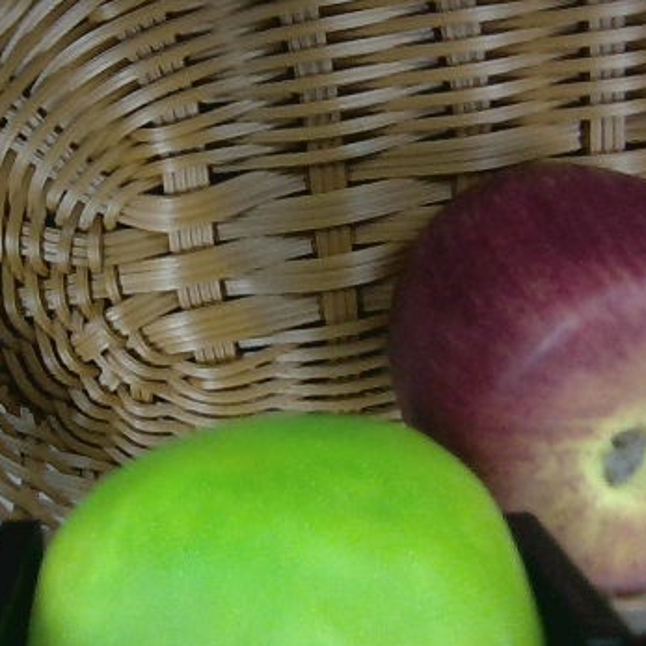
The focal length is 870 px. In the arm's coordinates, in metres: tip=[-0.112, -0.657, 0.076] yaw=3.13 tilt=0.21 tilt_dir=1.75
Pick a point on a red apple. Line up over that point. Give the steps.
Red apple: pixel (591, 334)
Spot straight below the gripper: (236, 395)
Gap right in the image ≈ 0.053 m
Gap up in the image ≈ 0.044 m
Image right, in the arm's axes = (cos(yaw), sin(yaw)) = (cos(3.13), sin(3.13)) = (-1.000, 0.012)
Image up, in the arm's axes = (-sin(yaw), cos(yaw)) = (-0.012, -1.000)
Move = gap right × image right + gap up × image up = 0.053 × (-1.000, 0.012) + 0.044 × (-0.012, -1.000) = (-0.054, -0.043) m
New position = tip + move = (-0.112, -0.657) + (-0.054, -0.043) = (-0.166, -0.700) m
Distance to move = √((-0.054)² + (-0.043)²) = 0.069 m
Lined up already (within 0.02 m)? 0.069 ≥ 0.02, so no
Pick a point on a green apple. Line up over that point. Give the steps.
Green apple: pixel (309, 548)
Spot straight below the gripper: (236, 395)
Gap right in the image ≈ 0.004 m
Gap up in the image ≈ 0.023 m, ignoring height (the point only appears below the landing spot because of the viewpoint)
Image right, in the arm's axes = (cos(yaw), sin(yaw)) = (cos(3.13), sin(3.13)) = (-1.000, 0.012)
Image up, in the arm's axes = (-sin(yaw), cos(yaw)) = (-0.012, -1.000)
Move = gap right × image right + gap up × image up = 0.004 × (-1.000, 0.012) + 0.023 × (-0.012, -1.000) = (-0.004, -0.023) m
New position = tip + move = (-0.112, -0.657) + (-0.004, -0.023) = (-0.116, -0.680) m
Distance to move = √((-0.004)² + (-0.023)²) = 0.023 m
Lined up already (within 0.02 m)? 0.023 ≥ 0.02, so no
